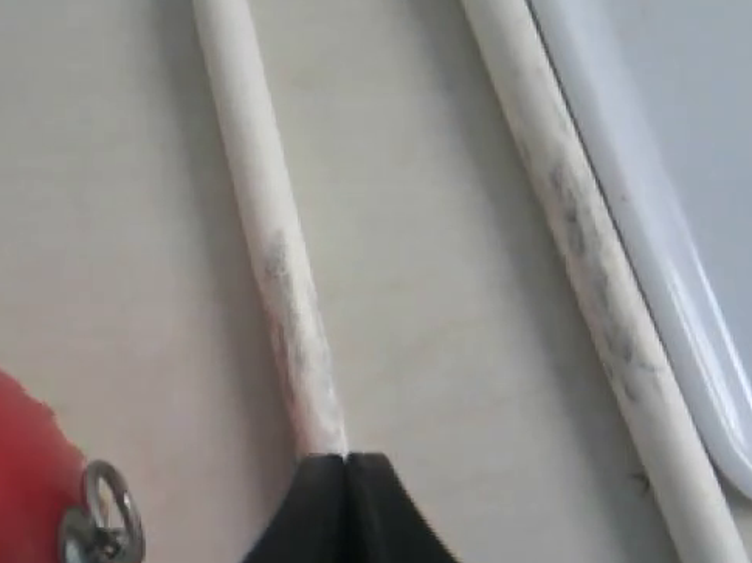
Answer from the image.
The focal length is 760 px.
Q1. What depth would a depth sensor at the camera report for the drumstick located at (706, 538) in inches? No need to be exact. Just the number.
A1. 7

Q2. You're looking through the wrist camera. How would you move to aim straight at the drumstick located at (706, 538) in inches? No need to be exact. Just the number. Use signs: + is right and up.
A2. [3, -2]

